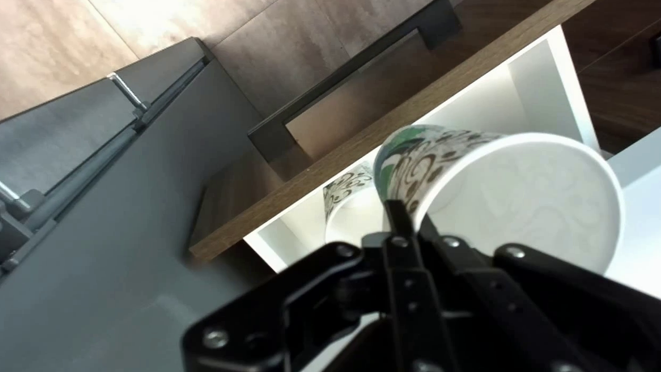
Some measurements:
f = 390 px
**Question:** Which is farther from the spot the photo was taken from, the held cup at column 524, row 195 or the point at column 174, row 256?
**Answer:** point at column 174, row 256

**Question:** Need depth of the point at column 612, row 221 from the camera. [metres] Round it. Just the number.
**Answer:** 0.15

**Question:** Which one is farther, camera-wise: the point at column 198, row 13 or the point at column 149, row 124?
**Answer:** point at column 198, row 13

